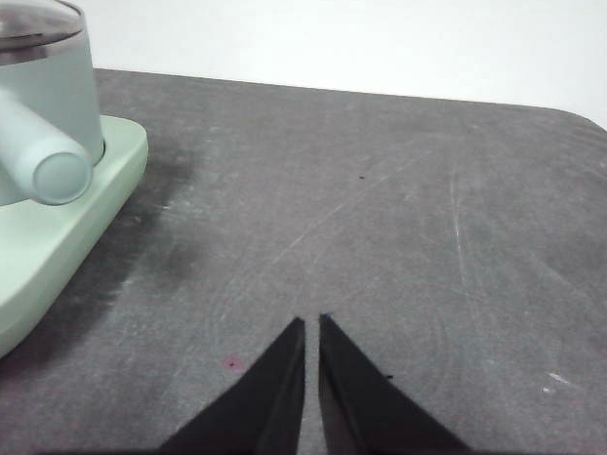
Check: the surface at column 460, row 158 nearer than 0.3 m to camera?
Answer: nope
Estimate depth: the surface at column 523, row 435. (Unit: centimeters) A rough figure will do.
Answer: 23 cm
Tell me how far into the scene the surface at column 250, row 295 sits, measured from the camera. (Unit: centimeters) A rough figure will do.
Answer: 30 cm
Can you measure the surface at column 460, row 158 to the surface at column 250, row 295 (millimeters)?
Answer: 333 mm
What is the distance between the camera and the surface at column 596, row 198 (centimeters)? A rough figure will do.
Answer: 46 cm
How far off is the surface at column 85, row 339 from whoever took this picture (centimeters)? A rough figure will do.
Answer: 26 cm
